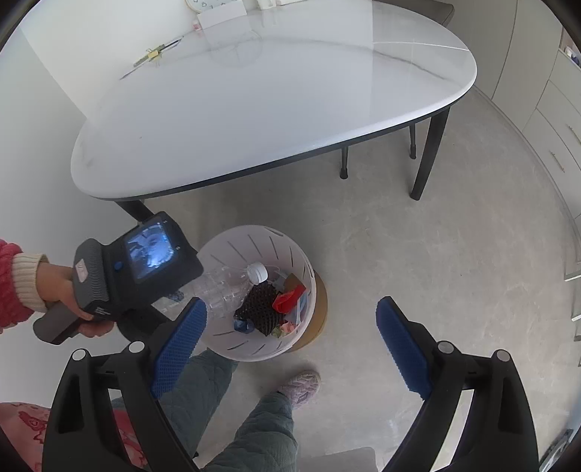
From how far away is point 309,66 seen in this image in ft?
0.89

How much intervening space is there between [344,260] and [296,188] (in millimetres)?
411

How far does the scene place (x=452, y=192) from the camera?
924mm

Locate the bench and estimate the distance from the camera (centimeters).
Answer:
(276, 89), 25.4 centimeters

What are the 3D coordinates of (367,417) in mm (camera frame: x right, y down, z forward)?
(296, 694, 643)

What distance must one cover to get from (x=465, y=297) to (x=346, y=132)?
3.086 feet

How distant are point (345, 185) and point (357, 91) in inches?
32.64

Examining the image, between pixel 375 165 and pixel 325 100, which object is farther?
pixel 375 165

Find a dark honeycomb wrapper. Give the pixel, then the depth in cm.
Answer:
[259, 304], 51.1 cm

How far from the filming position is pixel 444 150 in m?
1.02

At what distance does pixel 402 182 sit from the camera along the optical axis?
0.99 metres

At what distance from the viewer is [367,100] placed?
21.8 cm

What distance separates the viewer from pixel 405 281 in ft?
2.71

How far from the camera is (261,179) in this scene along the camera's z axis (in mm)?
1129

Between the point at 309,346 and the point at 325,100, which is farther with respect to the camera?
the point at 309,346

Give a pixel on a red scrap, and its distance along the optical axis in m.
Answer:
(287, 300), 0.488 m

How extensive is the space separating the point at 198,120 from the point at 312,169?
887 mm

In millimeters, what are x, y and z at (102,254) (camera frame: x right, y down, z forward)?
(-148, 14, 136)

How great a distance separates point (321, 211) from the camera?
39.63 inches

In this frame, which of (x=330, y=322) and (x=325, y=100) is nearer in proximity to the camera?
(x=325, y=100)
